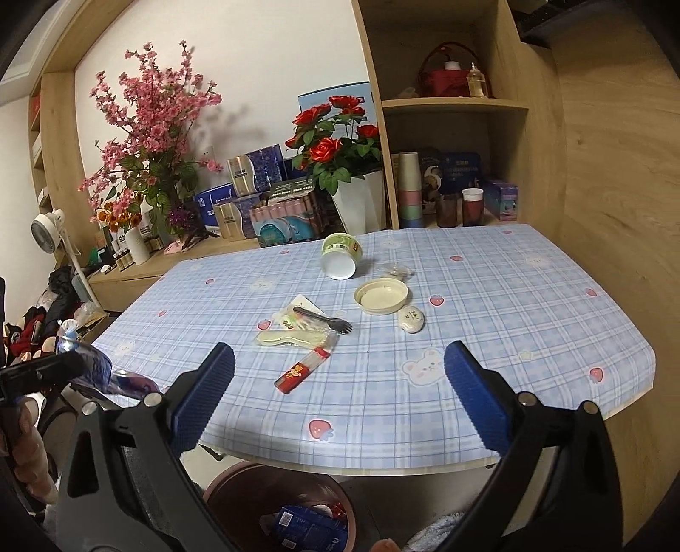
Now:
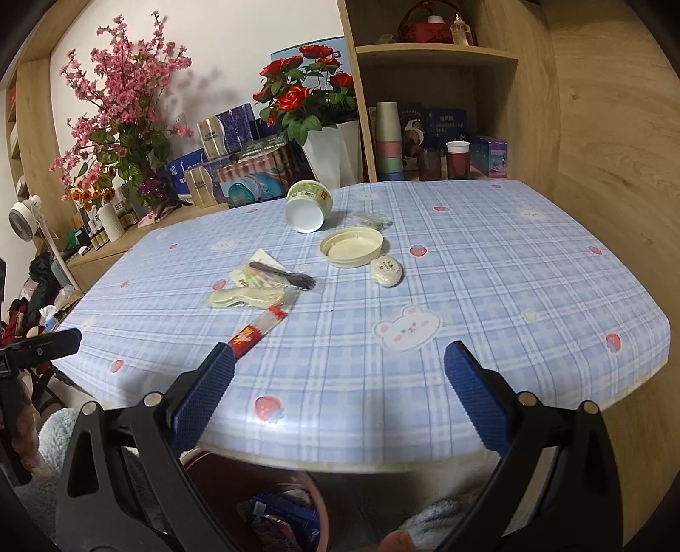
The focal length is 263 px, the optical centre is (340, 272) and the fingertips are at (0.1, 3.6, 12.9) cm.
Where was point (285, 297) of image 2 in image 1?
[328, 340]
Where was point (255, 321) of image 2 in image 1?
[303, 359]
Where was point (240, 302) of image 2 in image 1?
[287, 342]
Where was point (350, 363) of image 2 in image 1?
[384, 394]
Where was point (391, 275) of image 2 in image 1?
[415, 323]
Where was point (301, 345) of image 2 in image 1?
[344, 379]
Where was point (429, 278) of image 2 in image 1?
[445, 325]
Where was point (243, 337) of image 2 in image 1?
[295, 373]
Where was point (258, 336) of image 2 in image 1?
[307, 372]
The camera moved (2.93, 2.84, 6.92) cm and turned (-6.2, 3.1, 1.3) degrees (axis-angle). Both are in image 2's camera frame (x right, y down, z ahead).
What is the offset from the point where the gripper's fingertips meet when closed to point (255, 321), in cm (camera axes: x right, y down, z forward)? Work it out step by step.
Match in image 1: (303, 359)
Lens distortion: too large to triangulate
Estimated depth ≈ 28.2 cm
Right of the camera ≈ -9.6 cm
Down from the camera ≈ 5.5 cm
From the fingertips = (right, down, depth) − fingertips = (-9.6, 5.5, 28.2) − (0.1, 3.6, 12.9) = (-9.7, 1.9, 15.3) cm
Between the fingers? no
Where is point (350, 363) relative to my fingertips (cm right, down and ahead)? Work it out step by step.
Match in image 1: (384, 394)
Lens distortion: too large to triangulate
Estimated depth ≈ 22.7 cm
Right of the camera ≈ 0.9 cm
Down from the camera ≈ 8.2 cm
From the fingertips = (right, down, depth) − fingertips = (0.9, 8.2, 22.7) − (0.1, 3.6, 12.9) = (0.8, 4.6, 9.8) cm
Between the fingers? no
